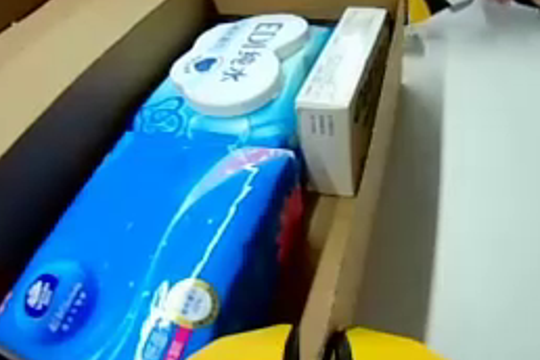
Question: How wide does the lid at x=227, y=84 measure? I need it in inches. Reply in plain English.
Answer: I'd say 2 inches.

